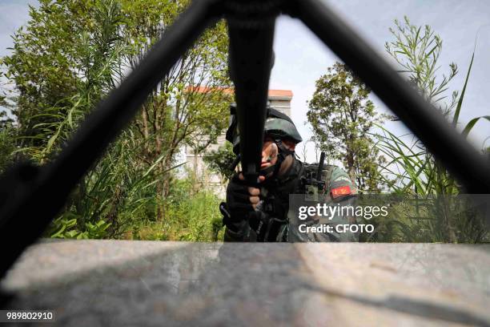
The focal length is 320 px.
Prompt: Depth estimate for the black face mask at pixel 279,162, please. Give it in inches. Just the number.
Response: 45.5

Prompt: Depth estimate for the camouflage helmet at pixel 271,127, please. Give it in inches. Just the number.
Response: 49.7

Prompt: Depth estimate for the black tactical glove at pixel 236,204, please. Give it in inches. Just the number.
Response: 41.5

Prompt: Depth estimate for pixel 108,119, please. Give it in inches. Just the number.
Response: 12.8

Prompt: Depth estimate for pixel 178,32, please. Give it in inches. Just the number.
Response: 13.1

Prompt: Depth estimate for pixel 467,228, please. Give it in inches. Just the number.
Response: 35.8

